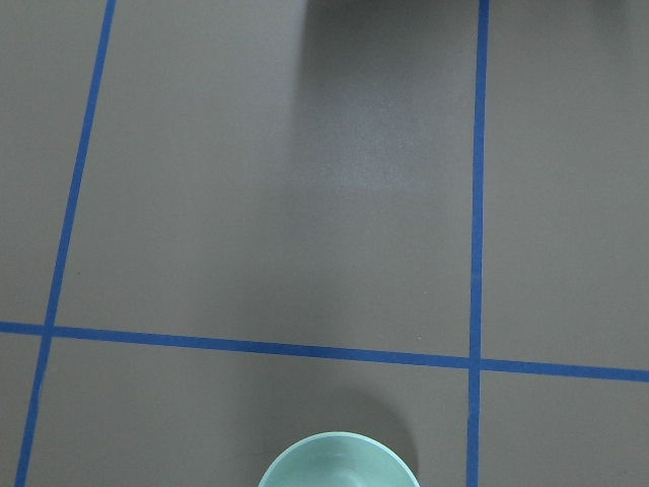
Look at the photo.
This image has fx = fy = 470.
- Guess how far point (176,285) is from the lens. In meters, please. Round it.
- 0.45 m
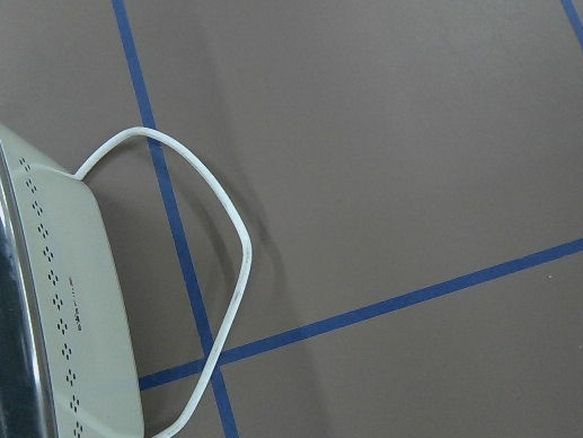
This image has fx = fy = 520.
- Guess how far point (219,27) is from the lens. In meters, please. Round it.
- 0.48 m
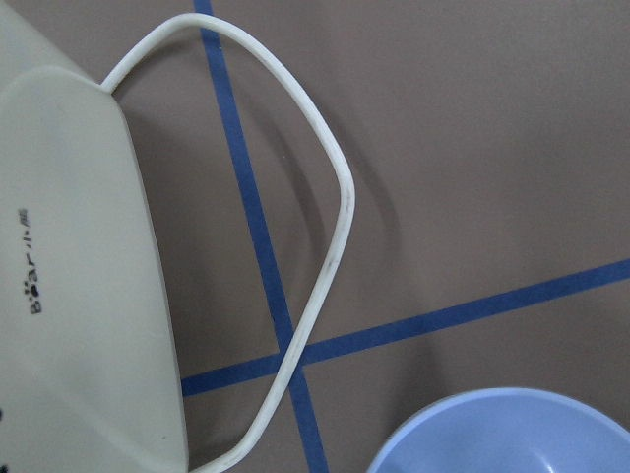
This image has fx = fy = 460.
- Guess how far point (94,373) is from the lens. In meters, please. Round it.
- 0.16 m
